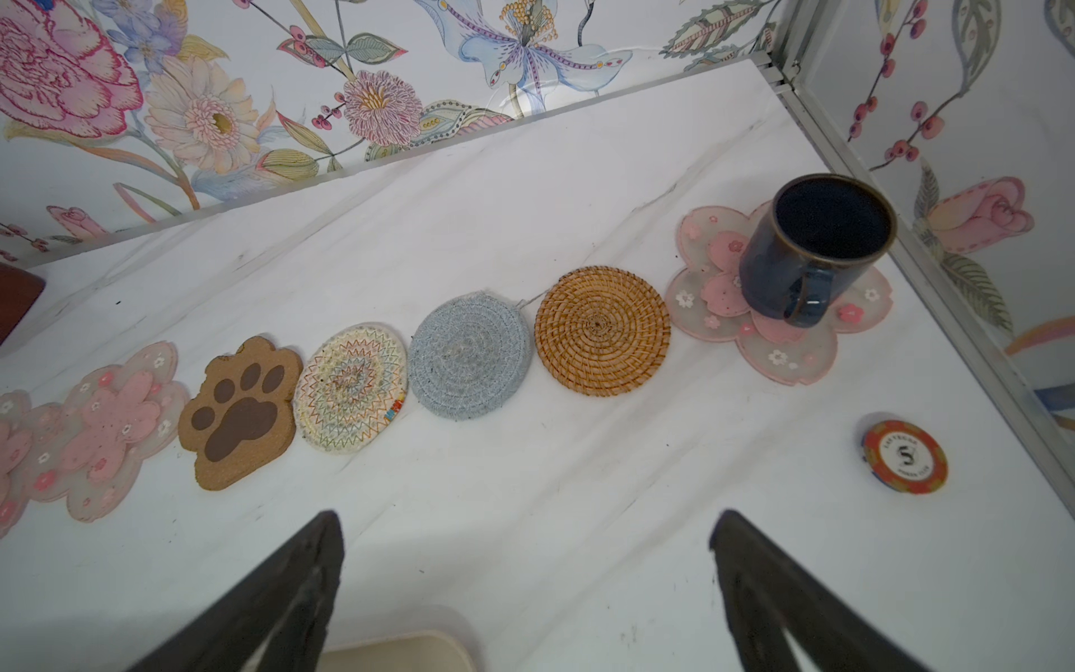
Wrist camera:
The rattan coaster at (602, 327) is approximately 10 centimetres in width.
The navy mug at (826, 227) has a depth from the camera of 25 centimetres.
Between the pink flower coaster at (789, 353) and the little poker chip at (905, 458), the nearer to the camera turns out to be the little poker chip.
